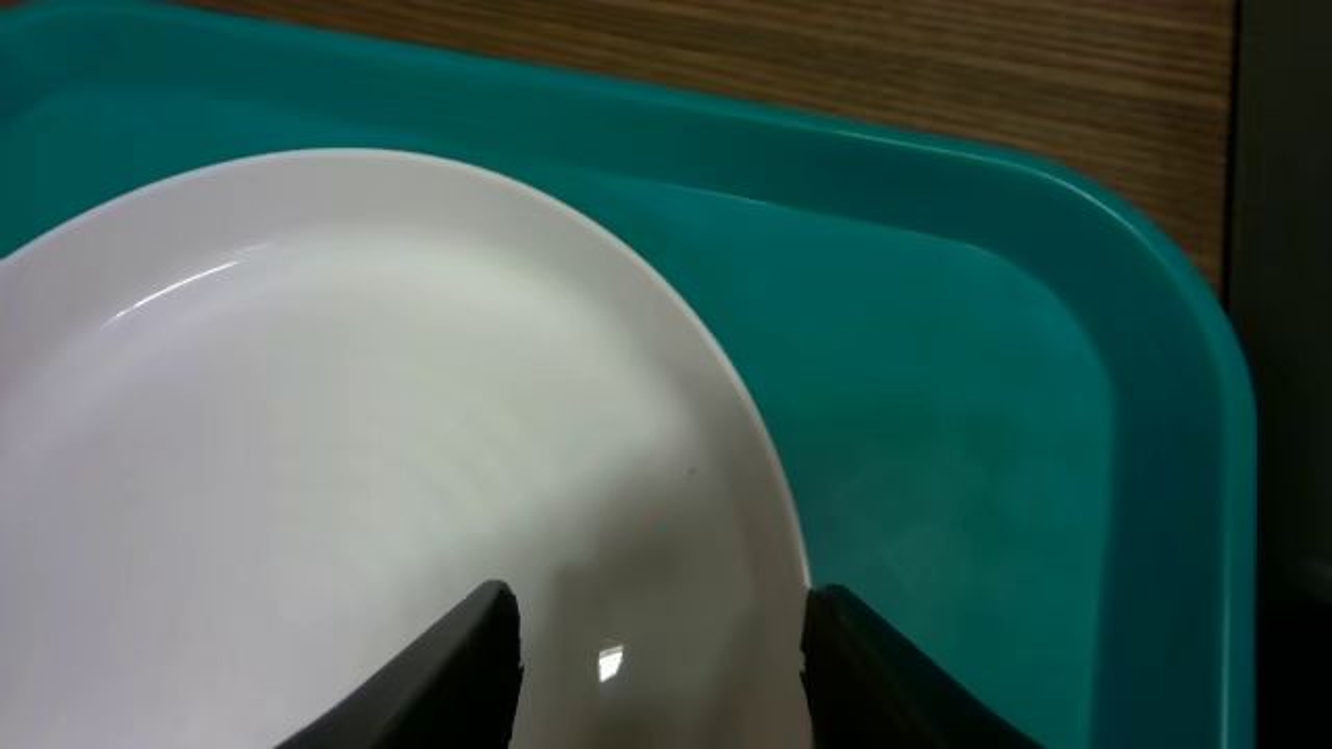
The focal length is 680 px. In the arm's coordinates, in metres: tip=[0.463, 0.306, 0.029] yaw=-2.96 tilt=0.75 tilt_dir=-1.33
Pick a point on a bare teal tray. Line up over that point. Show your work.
Bare teal tray: pixel (968, 325)
Going straight down, the gripper lands at: (667, 614)
Error right in the picture ≈ 0.061 m
Error up in the picture ≈ 0.056 m
Picture right, in the arm's axes = (cos(yaw), sin(yaw)) = (cos(-2.96), sin(-2.96)) = (-0.984, -0.181)
Picture up, in the arm's axes = (-sin(yaw), cos(yaw)) = (0.181, -0.984)
Move = error right * picture right + error up * picture up = 0.061 * (-0.984, -0.181) + 0.056 * (0.181, -0.984) = (-0.050, -0.066) m
Target = tip + move = (0.463, 0.306) + (-0.050, -0.066) = (0.413, 0.240) m
Length of the move = sqrt((-0.050)^2 + (-0.066)^2) = 0.083 m
Lined up already (within 0.02 m)? 0.083 >= 0.02, so no
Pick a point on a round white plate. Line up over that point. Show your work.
Round white plate: pixel (371, 396)
Going straight down, the gripper lands at: (667, 614)
Error right in the picture ≈ -0.061 m
Error up in the picture ≈ 0.042 m
Picture right, in the arm's axes = (cos(yaw), sin(yaw)) = (cos(-2.96), sin(-2.96)) = (-0.984, -0.181)
Picture up, in the arm's axes = (-sin(yaw), cos(yaw)) = (0.181, -0.984)
Move = error right * picture right + error up * picture up = -0.061 * (-0.984, -0.181) + 0.042 * (0.181, -0.984) = (0.068, -0.030) m
Target = tip + move = (0.463, 0.306) + (0.068, -0.030) = (0.531, 0.276) m
Length of the move = sqrt(0.068^2 + (-0.030)^2) = 0.074 m
Lined up already (within 0.02 m)? 0.074 >= 0.02, so no
